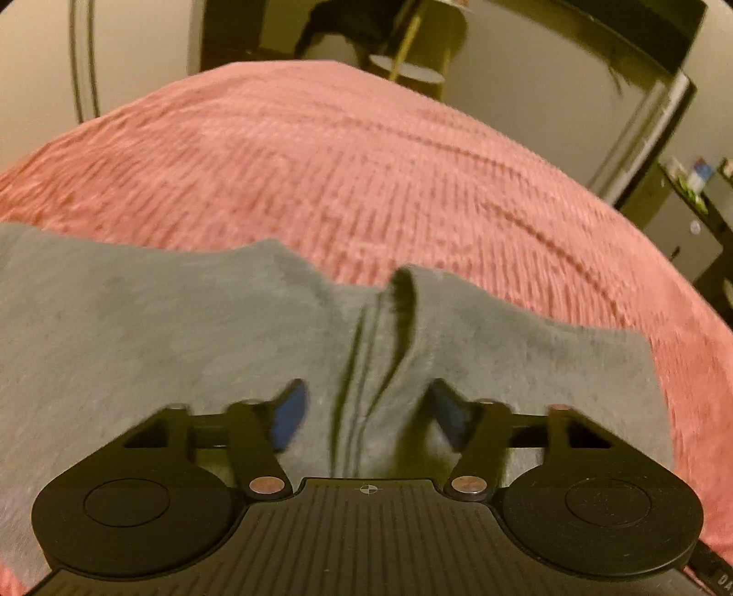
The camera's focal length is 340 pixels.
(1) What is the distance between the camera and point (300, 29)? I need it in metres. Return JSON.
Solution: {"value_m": 1.648}
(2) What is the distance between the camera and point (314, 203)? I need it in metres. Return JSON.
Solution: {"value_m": 0.277}
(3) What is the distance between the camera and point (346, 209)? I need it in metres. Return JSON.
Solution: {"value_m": 0.281}
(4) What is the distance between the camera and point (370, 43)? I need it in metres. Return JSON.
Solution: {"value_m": 1.329}
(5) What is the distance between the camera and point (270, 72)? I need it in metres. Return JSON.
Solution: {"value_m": 0.432}
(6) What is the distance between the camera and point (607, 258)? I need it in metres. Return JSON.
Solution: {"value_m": 0.361}
